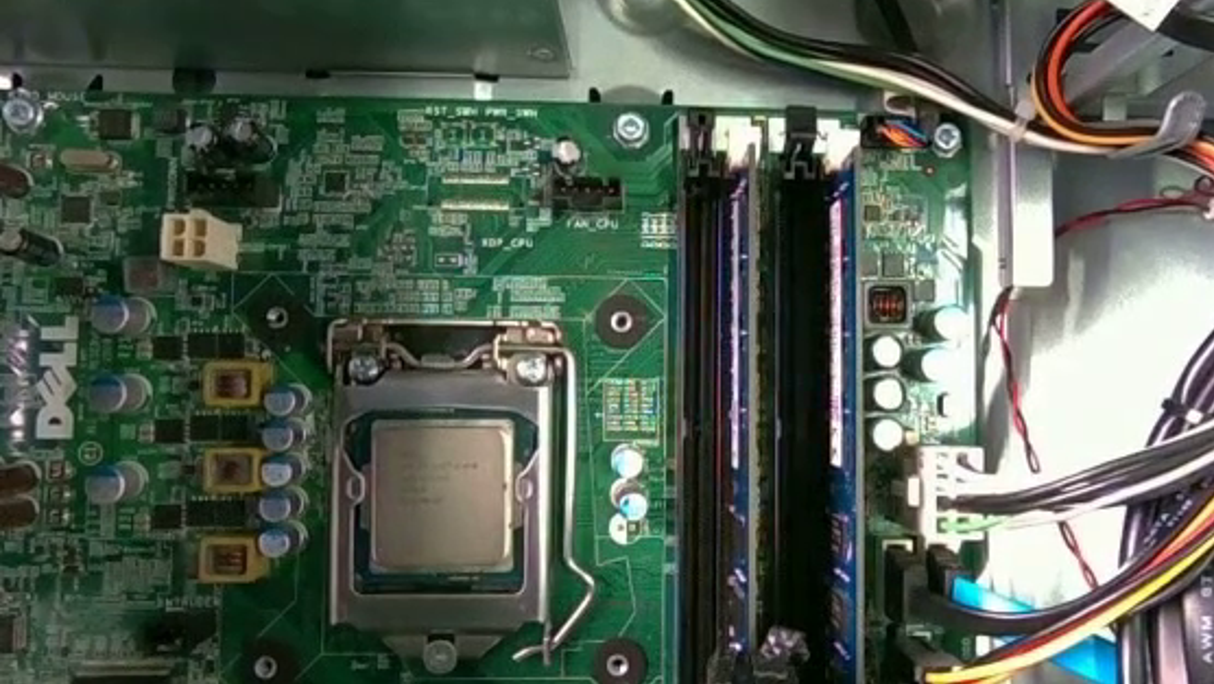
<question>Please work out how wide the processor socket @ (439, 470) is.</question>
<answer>I'd estimate 29 mm.</answer>
